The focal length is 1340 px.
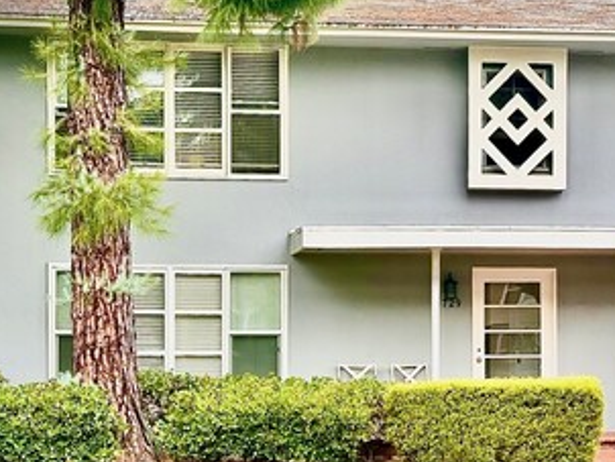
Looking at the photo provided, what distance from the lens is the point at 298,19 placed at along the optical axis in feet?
40.6

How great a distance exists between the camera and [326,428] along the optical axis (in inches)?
481

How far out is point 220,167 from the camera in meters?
14.8

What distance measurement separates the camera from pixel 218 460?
12.5m

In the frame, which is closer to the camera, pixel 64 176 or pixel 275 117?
pixel 64 176

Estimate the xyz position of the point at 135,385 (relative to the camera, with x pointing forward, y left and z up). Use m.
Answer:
(12.77, 1.63, -1.47)

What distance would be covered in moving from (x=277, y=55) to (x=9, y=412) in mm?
5205

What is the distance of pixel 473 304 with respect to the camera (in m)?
15.0

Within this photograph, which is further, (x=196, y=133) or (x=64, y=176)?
(x=196, y=133)

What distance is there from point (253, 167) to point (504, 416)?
446 cm

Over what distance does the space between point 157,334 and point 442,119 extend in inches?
155

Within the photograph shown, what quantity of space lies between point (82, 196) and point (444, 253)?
14.9 ft

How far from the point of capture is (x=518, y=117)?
1499 centimetres

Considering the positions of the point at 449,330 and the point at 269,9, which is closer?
the point at 269,9

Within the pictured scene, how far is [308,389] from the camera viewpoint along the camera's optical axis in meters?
12.9

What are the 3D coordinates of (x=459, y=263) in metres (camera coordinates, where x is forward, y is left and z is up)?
(14.97, -1.70, -0.36)

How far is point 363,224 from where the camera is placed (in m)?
14.9

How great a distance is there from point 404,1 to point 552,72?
1944mm

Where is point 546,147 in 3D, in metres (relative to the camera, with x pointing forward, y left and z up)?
(14.89, -2.65, 0.93)

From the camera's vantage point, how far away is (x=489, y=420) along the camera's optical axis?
11859mm

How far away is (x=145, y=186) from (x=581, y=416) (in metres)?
4.37
